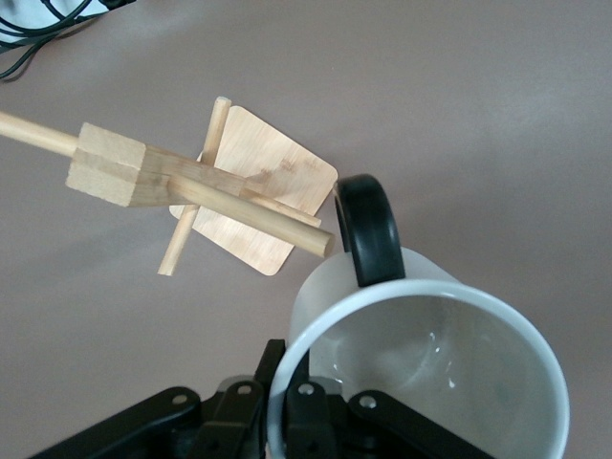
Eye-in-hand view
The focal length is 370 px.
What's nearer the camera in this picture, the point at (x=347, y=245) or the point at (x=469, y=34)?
the point at (x=347, y=245)
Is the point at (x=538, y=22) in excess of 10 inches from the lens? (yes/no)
yes
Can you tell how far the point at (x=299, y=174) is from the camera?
approx. 18.2 inches
